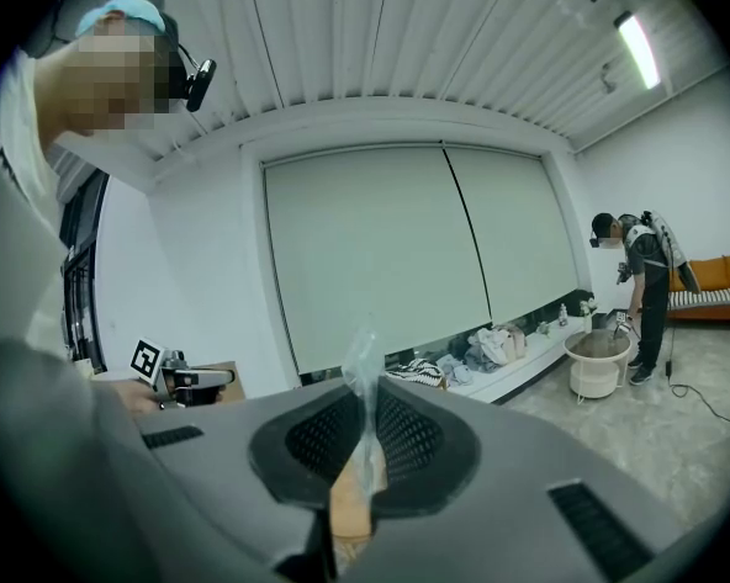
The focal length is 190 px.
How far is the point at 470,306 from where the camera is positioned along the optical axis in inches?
60.13

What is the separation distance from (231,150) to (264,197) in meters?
0.560

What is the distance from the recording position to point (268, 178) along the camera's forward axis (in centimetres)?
142.8

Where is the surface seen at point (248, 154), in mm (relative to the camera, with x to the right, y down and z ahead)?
(-993, -1141, 1220)

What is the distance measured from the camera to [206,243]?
1.180 m

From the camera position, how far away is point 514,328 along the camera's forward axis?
4.555 feet

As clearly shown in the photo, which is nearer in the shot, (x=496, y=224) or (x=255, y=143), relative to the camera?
(x=255, y=143)

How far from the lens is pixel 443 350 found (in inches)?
73.61

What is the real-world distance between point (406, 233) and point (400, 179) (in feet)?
1.730

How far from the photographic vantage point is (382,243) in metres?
1.480

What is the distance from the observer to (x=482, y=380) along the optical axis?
131.4 centimetres

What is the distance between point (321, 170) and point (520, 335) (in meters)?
2.294

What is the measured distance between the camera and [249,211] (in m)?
1.204

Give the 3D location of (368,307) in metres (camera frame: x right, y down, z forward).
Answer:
(0.023, 0.126, 1.456)

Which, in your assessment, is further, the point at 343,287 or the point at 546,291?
the point at 546,291

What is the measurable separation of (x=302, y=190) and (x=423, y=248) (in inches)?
45.09

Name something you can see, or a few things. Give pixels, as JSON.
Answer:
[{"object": "clear-wrapped packet", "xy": [360, 354]}]

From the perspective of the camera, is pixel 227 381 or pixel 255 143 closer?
pixel 227 381
